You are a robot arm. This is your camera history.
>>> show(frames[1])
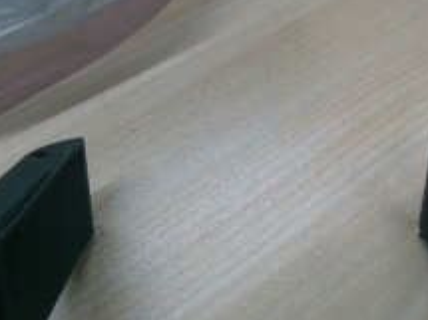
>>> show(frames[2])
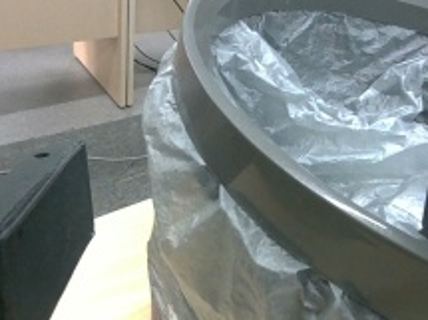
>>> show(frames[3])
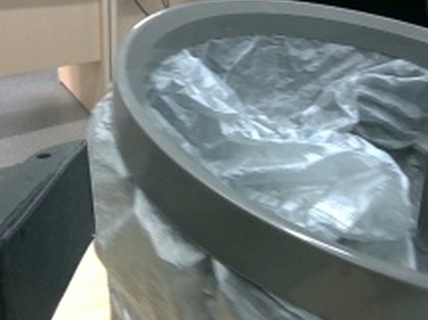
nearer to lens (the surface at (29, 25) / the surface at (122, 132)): the surface at (122, 132)
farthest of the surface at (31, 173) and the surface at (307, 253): the surface at (307, 253)
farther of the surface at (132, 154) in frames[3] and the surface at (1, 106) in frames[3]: the surface at (1, 106) in frames[3]
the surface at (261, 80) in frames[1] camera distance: 12.4 centimeters
